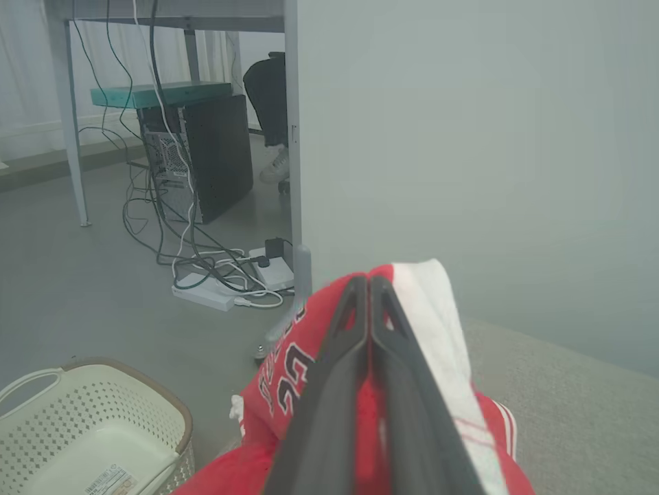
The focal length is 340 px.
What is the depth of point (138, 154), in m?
2.101
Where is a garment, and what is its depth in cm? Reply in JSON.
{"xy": [266, 74], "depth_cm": 128.7}
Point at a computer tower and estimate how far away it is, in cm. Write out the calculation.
Pixel: (207, 122)
Opposite edges: (191, 103), (208, 222)
Size in pixels = sqrt((208 - 191)^2 + (222 - 103)^2) = 120 px
Actual size ≈ 46.2 cm
Distance from the camera = focal length * actual size / size in pixels = 340 * 46.2 / 120 = 130.9 cm
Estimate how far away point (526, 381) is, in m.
0.324
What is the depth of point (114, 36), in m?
1.883
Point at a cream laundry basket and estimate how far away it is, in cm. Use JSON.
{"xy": [95, 438], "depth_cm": 59.6}
